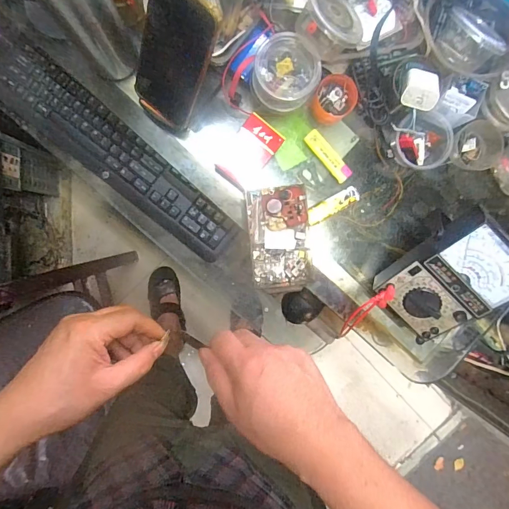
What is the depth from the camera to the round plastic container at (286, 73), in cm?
46.1
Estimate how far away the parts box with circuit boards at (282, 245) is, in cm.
51.2
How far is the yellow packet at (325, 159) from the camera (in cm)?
52.0
